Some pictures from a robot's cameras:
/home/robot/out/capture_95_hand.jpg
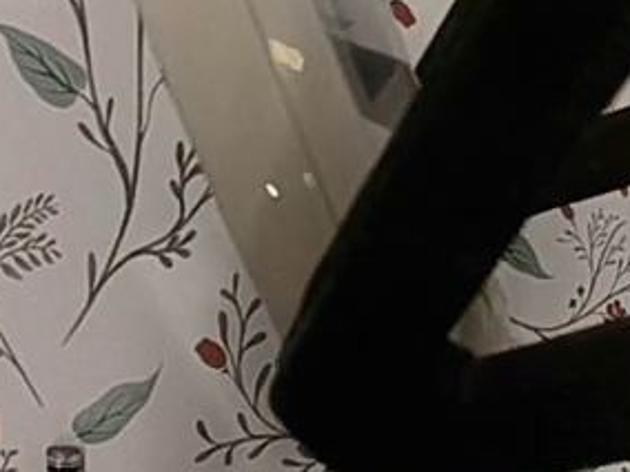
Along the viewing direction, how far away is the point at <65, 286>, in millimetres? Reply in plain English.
208 millimetres from the camera.
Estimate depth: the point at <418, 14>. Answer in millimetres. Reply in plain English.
About 259 millimetres from the camera.
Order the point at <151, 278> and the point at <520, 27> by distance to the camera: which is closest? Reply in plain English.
The point at <520, 27> is in front.
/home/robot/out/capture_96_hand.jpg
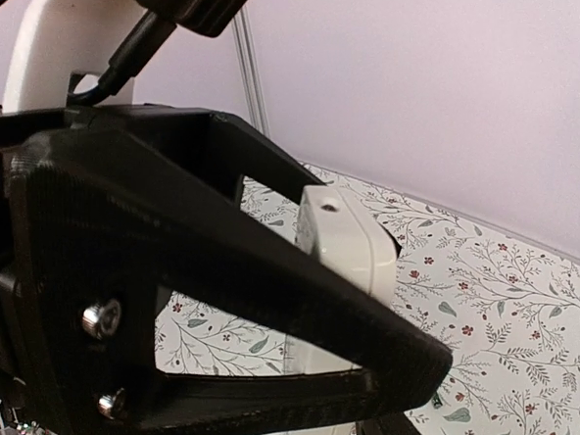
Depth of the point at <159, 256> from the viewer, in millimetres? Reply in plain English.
About 44 millimetres.
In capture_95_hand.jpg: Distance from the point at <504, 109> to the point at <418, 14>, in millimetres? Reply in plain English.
Somewhere around 227 millimetres.
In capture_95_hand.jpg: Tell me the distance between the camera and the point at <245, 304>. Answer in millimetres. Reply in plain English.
Roughly 229 millimetres from the viewpoint.
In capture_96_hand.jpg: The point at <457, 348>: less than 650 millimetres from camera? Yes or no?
yes
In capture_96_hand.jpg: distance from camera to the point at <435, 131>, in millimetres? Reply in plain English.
The depth is 561 millimetres.
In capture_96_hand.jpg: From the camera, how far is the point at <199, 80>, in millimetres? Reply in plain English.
711 millimetres from the camera.
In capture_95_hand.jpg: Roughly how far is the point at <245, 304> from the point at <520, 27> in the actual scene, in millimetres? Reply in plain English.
Roughly 193 millimetres in a straight line.
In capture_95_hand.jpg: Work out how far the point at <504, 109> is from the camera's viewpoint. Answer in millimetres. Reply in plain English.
45 millimetres or so.
